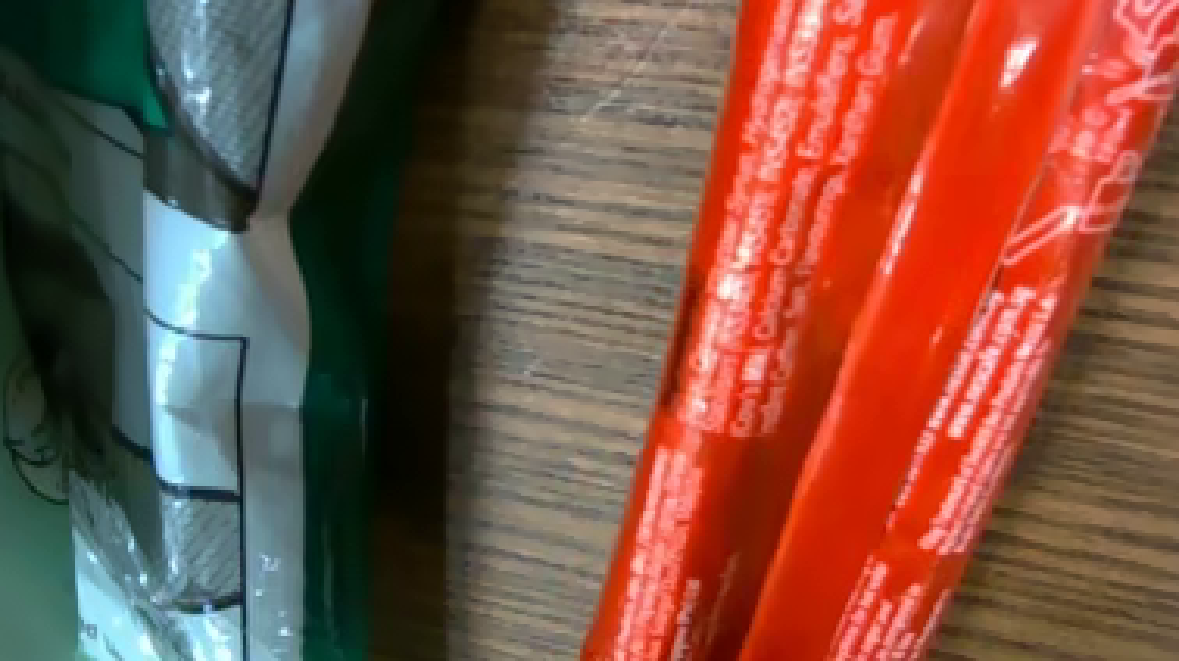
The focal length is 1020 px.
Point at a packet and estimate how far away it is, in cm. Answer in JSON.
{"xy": [787, 569], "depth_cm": 7.9}
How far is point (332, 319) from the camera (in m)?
0.077
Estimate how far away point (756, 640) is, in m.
0.083
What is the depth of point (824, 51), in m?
0.061
